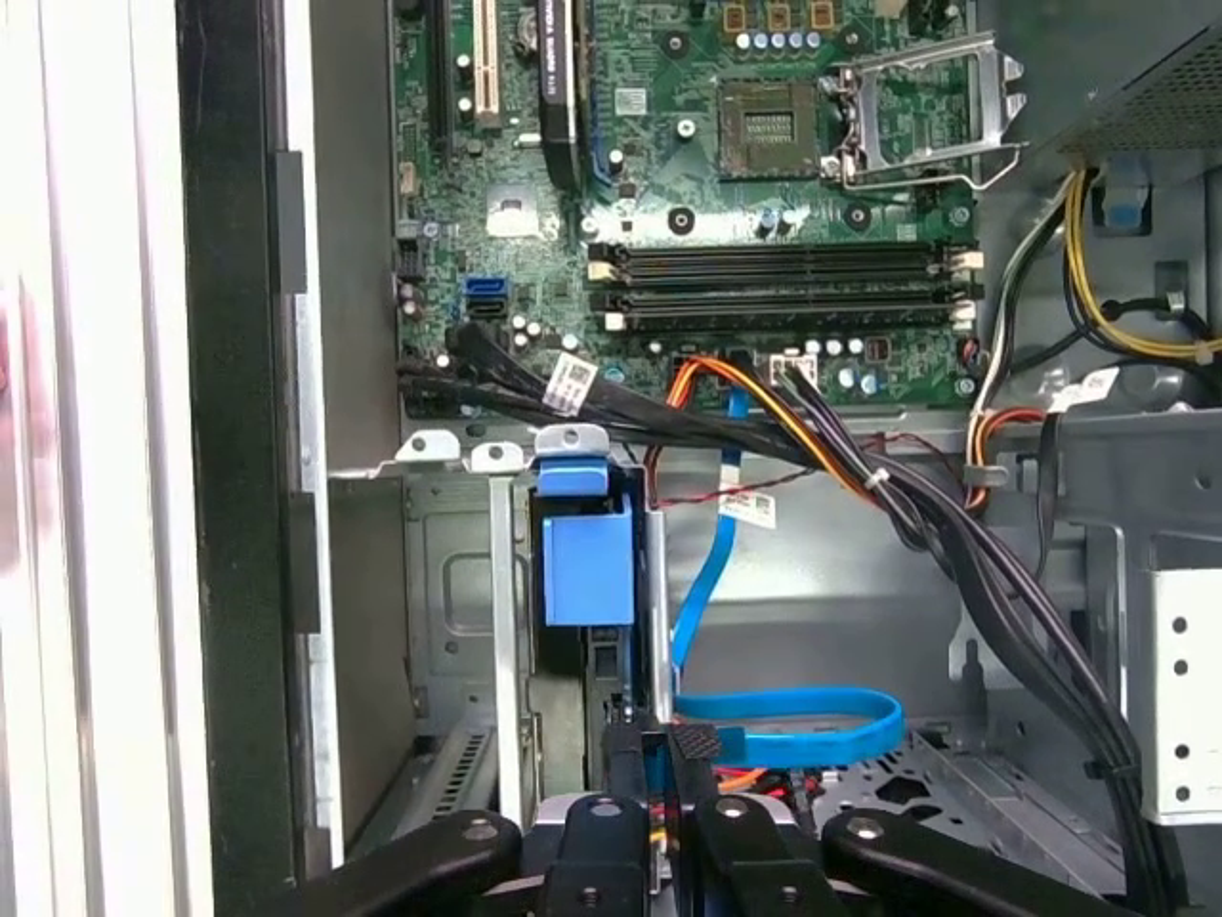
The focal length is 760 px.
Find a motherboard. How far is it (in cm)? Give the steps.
Location: (625, 195)
Endpoints: (398, 204), (972, 204)
Span in pixels = 972 − 398 = 574 px
Actual span ≈ 24.4 cm
Depth = focal length × actual span ÷ span in pixels = 760 × 24.4 ÷ 574 = 32.3 cm
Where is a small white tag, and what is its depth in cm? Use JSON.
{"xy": [569, 381], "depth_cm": 25.0}
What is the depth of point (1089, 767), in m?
0.21
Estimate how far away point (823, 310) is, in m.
0.31
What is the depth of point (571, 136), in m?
0.25
